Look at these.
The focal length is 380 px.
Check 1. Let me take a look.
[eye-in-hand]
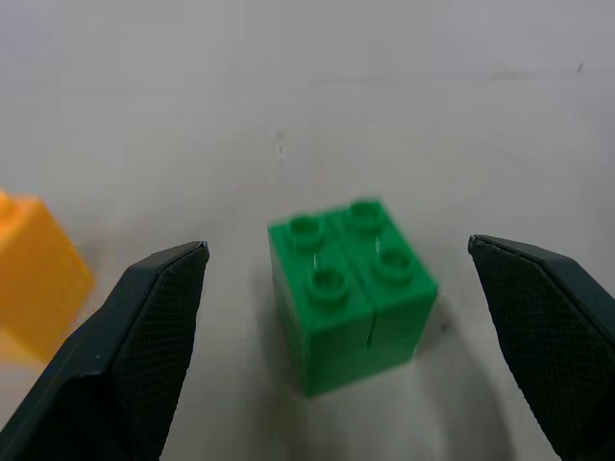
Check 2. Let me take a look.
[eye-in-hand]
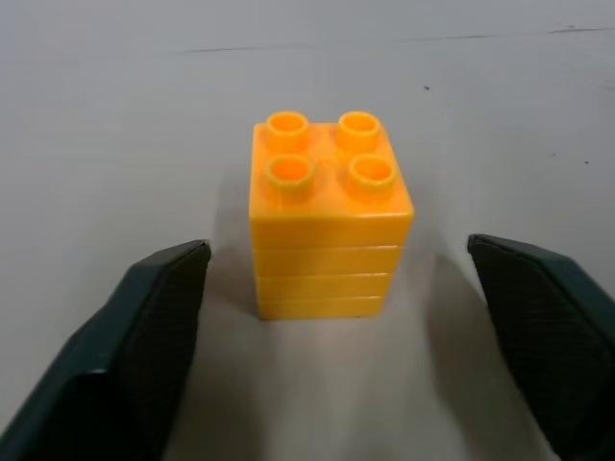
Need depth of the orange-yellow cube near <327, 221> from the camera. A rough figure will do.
around 7 centimetres
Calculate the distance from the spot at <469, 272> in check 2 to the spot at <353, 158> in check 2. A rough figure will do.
around 5 centimetres
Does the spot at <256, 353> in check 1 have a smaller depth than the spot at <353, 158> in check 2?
no
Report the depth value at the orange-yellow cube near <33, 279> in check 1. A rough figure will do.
around 11 centimetres
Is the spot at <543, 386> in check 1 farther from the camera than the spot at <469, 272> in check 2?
no
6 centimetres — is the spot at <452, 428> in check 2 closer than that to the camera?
no
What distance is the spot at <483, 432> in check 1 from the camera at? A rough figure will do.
around 10 centimetres
